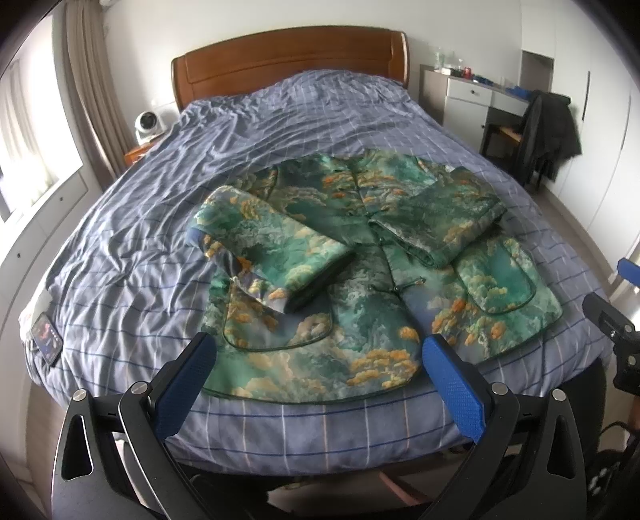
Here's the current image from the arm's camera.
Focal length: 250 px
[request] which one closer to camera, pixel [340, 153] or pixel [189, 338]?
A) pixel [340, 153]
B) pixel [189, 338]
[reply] B
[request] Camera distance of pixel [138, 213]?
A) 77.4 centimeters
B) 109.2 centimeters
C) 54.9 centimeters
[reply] C
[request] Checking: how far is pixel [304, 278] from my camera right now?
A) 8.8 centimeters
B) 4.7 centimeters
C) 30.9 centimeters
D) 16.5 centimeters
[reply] C
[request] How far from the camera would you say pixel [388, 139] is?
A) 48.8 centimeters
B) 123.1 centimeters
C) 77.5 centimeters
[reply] C
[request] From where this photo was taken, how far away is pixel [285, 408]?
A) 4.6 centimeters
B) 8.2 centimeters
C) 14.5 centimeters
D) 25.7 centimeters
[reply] D
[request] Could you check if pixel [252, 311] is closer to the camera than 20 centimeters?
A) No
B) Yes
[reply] A
